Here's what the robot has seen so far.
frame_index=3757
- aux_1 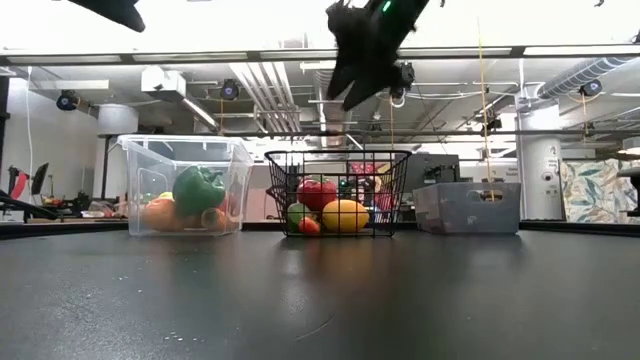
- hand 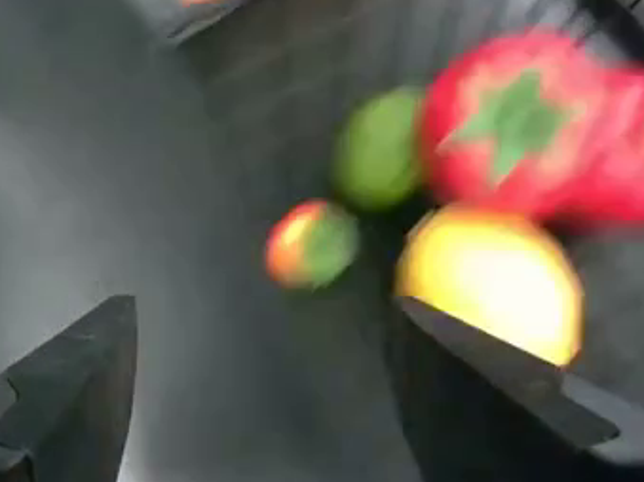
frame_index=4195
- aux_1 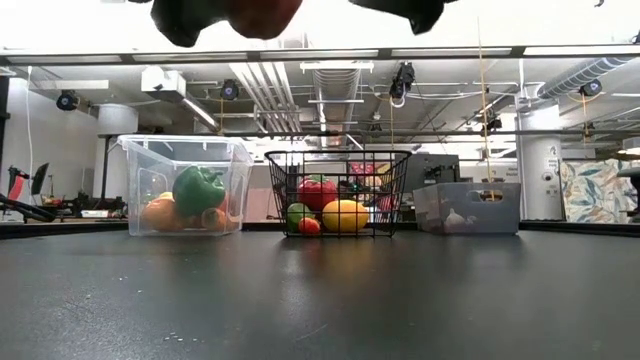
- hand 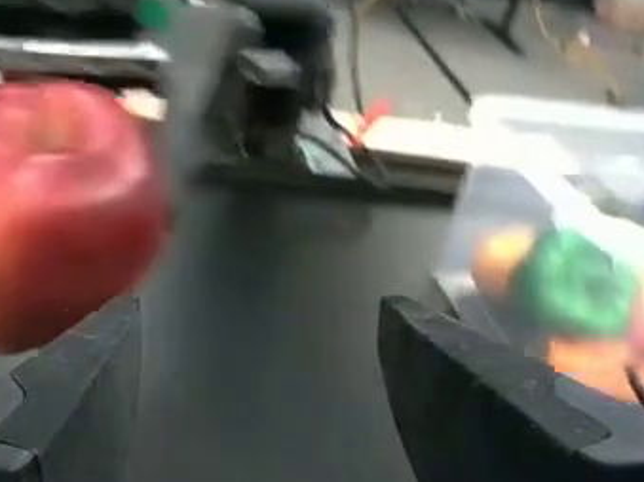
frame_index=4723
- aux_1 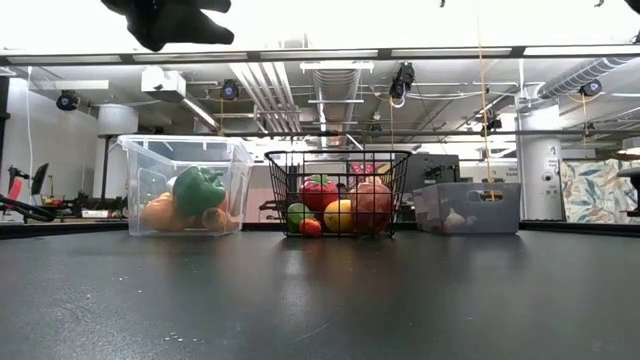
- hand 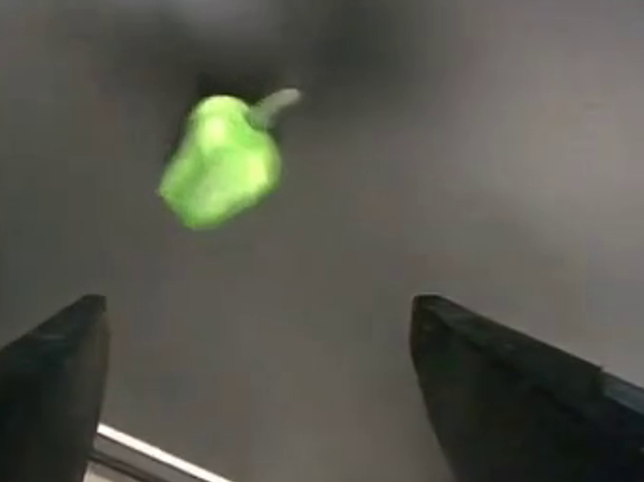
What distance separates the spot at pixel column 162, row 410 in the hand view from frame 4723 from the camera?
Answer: Around 236 mm.
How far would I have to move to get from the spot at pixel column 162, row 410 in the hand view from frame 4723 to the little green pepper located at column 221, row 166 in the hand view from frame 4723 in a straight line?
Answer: Around 119 mm.
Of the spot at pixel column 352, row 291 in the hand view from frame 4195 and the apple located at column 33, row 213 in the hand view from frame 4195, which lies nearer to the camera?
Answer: The apple located at column 33, row 213 in the hand view from frame 4195.
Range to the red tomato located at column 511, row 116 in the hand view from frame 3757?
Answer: Around 227 mm.
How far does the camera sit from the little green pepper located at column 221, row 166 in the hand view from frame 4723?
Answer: Around 162 mm.
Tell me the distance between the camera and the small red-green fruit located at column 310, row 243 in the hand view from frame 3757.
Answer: Around 279 mm.
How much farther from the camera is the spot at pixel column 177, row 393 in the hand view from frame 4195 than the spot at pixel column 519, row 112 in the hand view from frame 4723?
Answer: 182 mm.
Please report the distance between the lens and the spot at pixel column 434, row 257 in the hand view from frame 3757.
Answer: Around 262 mm.
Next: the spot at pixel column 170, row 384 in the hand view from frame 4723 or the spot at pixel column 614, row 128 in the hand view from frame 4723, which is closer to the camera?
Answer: The spot at pixel column 614, row 128 in the hand view from frame 4723.
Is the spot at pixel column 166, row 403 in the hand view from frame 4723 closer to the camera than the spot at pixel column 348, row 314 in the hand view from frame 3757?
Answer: Yes.
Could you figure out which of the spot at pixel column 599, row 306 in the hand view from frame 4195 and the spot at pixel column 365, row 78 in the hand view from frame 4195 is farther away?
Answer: The spot at pixel column 365, row 78 in the hand view from frame 4195.
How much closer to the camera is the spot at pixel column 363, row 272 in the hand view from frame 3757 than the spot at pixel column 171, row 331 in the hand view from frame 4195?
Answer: 107 mm.
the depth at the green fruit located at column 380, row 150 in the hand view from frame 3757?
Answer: Around 273 mm.
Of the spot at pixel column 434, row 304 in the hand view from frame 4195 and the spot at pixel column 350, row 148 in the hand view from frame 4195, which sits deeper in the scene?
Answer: The spot at pixel column 350, row 148 in the hand view from frame 4195.
